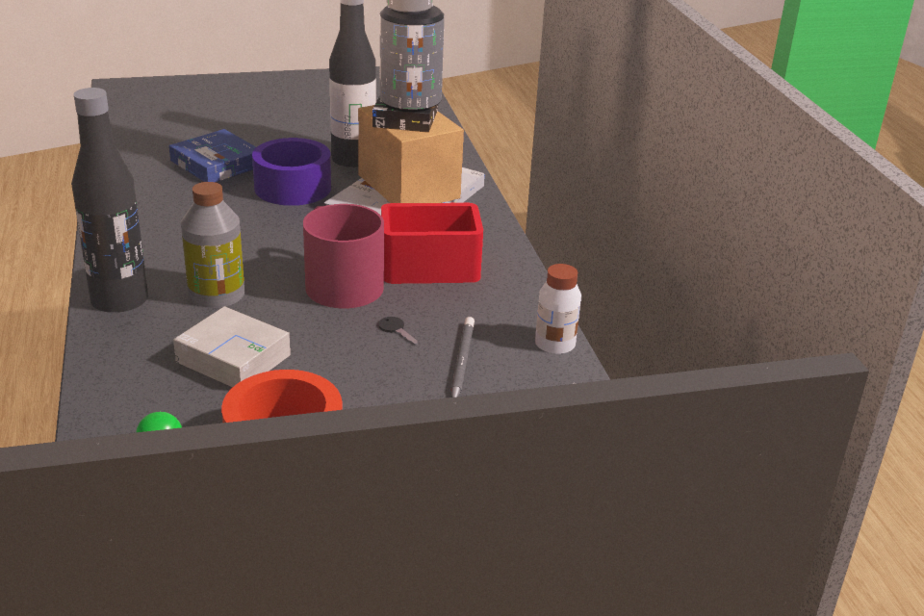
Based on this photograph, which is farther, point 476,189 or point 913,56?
point 913,56

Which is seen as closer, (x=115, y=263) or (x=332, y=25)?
(x=115, y=263)

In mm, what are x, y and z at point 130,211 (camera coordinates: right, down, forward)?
(-335, -98, 1126)

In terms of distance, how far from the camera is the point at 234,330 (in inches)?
43.34

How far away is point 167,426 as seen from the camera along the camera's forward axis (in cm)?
96.1

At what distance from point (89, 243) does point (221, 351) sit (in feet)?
0.62

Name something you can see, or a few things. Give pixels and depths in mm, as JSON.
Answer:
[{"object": "bottle", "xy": [106, 211], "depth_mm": 1107}, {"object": "box", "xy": [231, 346], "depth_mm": 1077}]

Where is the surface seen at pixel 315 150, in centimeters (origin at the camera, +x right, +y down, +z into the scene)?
(-18.8, -20.2, 143.1)

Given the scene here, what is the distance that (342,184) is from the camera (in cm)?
144.5

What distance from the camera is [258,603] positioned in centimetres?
67.0

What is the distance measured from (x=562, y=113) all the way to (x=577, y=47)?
5.08 inches

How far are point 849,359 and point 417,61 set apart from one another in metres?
0.72

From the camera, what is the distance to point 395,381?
108.9 cm

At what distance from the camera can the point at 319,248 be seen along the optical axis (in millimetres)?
1163

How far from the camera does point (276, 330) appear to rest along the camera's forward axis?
110.4 cm

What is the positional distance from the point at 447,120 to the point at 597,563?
0.75m

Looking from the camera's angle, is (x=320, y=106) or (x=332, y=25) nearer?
(x=320, y=106)

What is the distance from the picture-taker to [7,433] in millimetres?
2335
